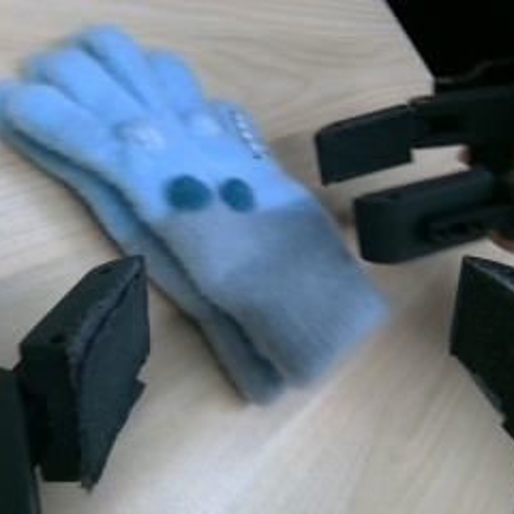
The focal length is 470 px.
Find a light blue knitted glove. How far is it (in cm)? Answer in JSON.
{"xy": [112, 112], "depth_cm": 14.0}
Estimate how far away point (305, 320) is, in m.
0.141
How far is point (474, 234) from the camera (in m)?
0.141
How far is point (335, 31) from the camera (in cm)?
31.7
